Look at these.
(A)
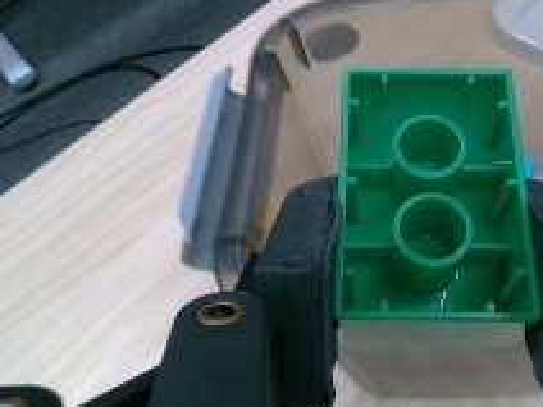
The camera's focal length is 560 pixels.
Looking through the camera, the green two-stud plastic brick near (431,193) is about 98 mm away.
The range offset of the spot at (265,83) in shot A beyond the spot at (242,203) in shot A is 37 mm.
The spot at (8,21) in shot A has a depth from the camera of 1910 mm.
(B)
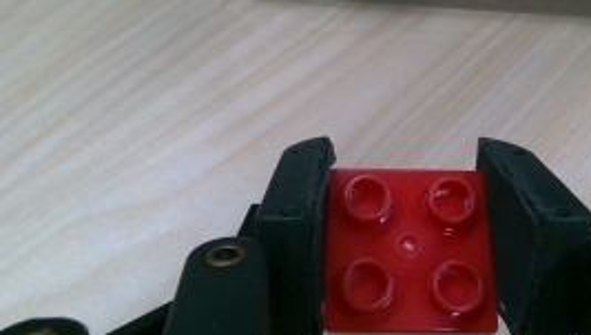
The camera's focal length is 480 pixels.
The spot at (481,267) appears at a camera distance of 88 mm.
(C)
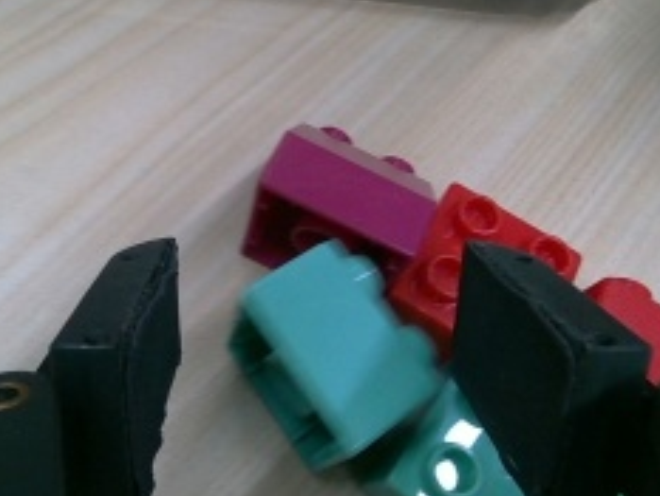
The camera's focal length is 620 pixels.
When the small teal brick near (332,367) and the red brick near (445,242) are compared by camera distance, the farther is the red brick.
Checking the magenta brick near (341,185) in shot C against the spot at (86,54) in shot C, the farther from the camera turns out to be the spot at (86,54) in shot C.
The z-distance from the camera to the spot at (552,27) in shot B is 173 mm.
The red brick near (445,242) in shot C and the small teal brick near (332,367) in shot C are 46 mm apart.
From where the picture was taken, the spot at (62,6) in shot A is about 1890 mm away.
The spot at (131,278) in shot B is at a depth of 146 mm.
